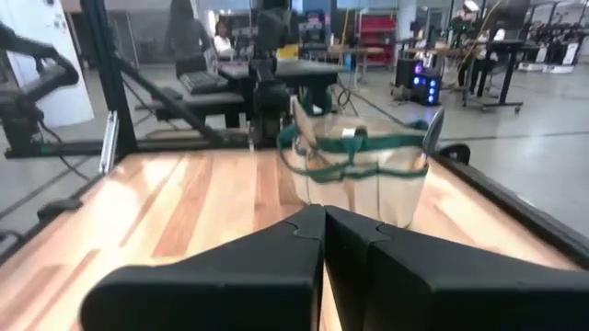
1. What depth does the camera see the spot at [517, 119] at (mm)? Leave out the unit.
3938
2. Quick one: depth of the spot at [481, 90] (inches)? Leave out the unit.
182.1
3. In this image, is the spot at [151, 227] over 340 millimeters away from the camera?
Yes
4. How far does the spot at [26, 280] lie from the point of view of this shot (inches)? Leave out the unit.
14.0
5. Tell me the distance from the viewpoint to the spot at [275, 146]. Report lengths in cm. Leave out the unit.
76.1
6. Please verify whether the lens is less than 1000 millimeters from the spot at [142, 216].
Yes
